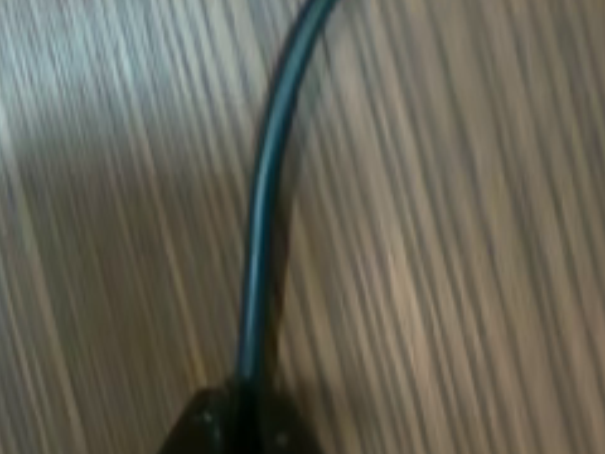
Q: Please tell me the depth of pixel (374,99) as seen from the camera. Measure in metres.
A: Roughly 0.106 m
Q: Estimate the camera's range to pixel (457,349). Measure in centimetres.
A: Roughly 11.1 cm
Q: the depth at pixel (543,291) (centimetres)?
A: Roughly 11.4 cm
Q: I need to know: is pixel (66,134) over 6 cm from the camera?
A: Yes
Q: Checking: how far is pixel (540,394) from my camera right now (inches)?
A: Roughly 4.5 in
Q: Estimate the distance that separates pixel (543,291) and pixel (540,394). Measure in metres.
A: Roughly 0.014 m
